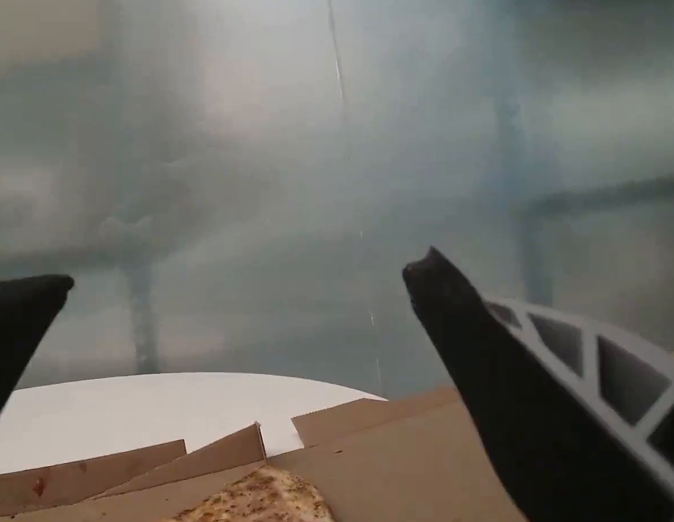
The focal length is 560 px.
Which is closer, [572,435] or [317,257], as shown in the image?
[572,435]

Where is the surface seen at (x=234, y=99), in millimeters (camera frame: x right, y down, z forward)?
(-191, -308, 1042)

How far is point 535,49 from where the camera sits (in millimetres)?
1069

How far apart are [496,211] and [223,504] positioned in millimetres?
772

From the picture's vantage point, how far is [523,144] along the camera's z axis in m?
1.083

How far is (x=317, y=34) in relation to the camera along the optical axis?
3.415 ft

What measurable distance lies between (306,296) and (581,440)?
3.321 feet

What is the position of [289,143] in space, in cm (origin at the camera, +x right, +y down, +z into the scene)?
(-8.4, -22.0, 105.7)

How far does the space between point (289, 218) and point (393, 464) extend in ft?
1.886

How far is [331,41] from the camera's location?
1044 millimetres

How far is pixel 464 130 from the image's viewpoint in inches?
42.27

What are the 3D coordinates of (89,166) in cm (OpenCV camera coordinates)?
(-48.8, -17.5, 103.5)

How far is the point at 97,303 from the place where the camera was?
3.480 feet

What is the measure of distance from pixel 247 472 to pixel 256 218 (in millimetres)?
557

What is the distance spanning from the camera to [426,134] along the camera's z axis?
1.070 metres

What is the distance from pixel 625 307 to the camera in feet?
3.673

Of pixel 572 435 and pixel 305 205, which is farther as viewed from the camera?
pixel 305 205

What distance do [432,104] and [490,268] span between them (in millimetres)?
328

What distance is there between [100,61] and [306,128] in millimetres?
445

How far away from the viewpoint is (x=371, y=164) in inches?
42.06
